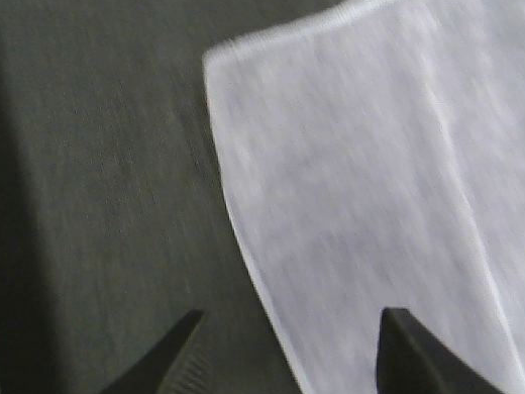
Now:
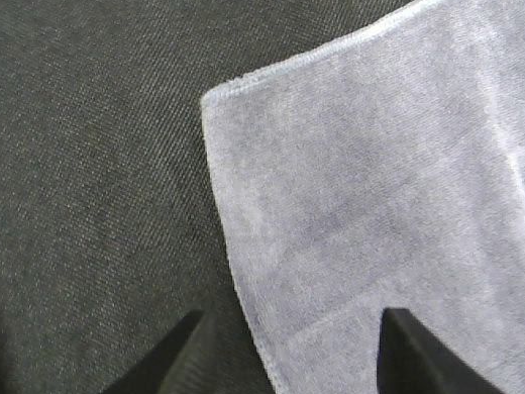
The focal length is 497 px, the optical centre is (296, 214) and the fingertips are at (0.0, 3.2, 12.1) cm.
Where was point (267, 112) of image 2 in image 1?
[256, 74]
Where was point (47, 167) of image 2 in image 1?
[81, 115]
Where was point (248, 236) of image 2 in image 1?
[240, 174]
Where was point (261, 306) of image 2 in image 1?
[250, 231]
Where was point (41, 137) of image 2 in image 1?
[77, 91]
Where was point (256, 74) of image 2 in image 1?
[247, 39]
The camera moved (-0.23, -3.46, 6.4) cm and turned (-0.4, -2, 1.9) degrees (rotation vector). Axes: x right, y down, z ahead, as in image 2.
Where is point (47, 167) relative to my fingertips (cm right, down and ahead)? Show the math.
Match in image 1: (81, 115)
Lens distortion: small
Without the rotation = (81, 115) rotated by (0.4, 2, -1.9) degrees = (98, 120)
Parallax in x = 98 - 47 = 51 px
Pixels from centre = 98 - 296 = -198 px
Depth = (focal length · move right - pixels from centre · move ahead) / parallax = (497 · (-0.23) - (-198) · 6.4) / 51 = (-114.31 - (-1267.2)) / 51 = 1152.89 / 51 = 22.6 cm
Right of the camera ≈ -11.2 cm
Down from the camera ≈ -2.1 cm
Offset = (right, down, depth) - fingertips = (-11.2, -2.1, 22.6) - (0.0, 3.2, 12.1) = (-11.2, -5.3, 10.5) cm
Between the fingers? no
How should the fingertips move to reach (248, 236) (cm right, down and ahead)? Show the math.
Match in image 1: (240, 174)
Lens distortion: small
Without the rotation = (240, 174) rotated by (0.4, 2, -1.9) degrees = (256, 172)
Parallax in y = 172 - 236 = -64 px
Pixels from centre = 172 - 214 = -42 px
Depth = (focal length · move down - pixels from centre · move ahead) / parallax = (497 · (-3.46) - (-42) · 6.4) / (-64) = (-1719.62 - (-268.8)) / (-64) = -1450.82 / (-64) = 22.7 cm
Right of the camera = (x - centre x) · depth / focal length = (248 - 296) · 22.7 / 497 = -2.2 cm
Down from the camera = (y - centre y) · depth / focal length = (236 - 214) · 22.7 / 497 = 1.0 cm
Offset = (right, down, depth) - fingertips = (-2.2, 1.0, 22.7) - (0.0, 3.2, 12.1) = (-2.2, -2.2, 10.6) cm
Between the fingers? no
